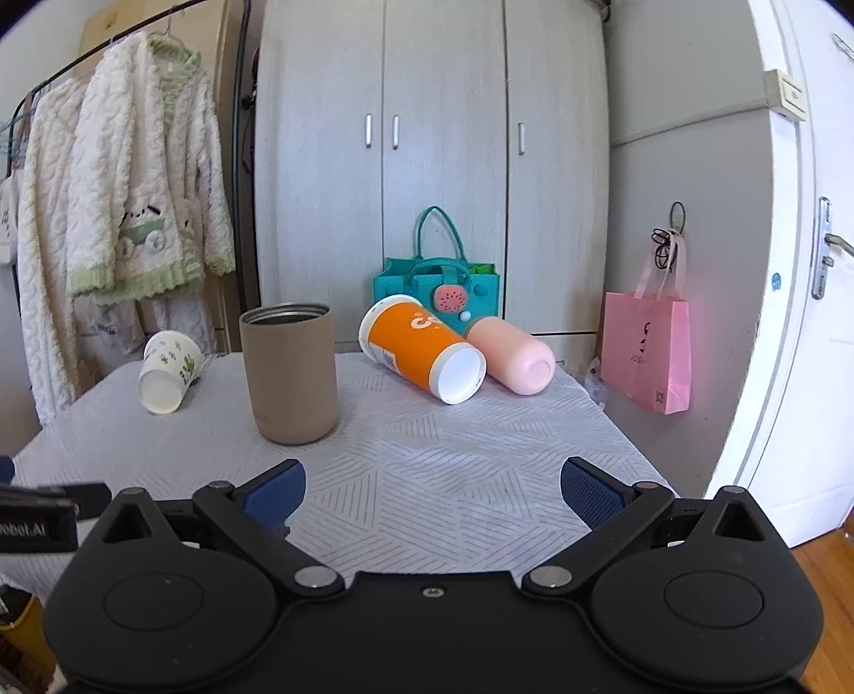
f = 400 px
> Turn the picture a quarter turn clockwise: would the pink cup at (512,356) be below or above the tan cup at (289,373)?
below
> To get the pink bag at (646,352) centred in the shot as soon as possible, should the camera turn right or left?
right
